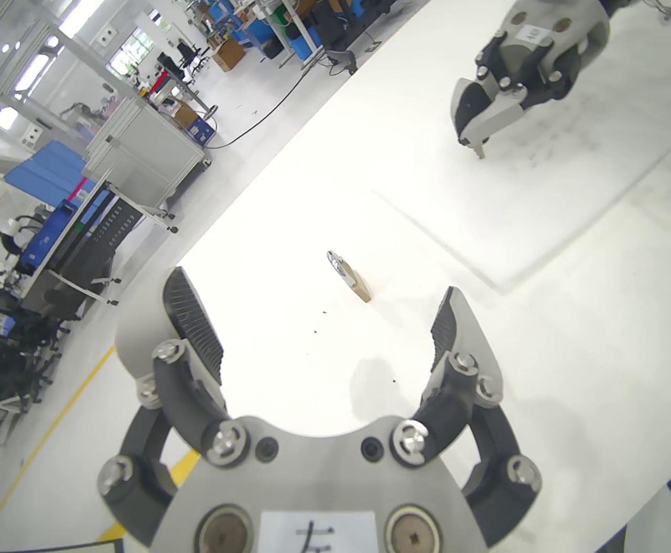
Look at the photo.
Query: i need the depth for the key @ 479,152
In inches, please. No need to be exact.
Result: 9
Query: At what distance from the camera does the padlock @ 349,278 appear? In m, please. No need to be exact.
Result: 0.23
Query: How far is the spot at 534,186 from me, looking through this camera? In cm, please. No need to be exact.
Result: 22
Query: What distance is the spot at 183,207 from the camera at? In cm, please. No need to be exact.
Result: 284
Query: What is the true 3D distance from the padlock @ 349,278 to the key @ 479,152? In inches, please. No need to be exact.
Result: 7
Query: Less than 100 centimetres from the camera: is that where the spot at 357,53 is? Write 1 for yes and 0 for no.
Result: 0
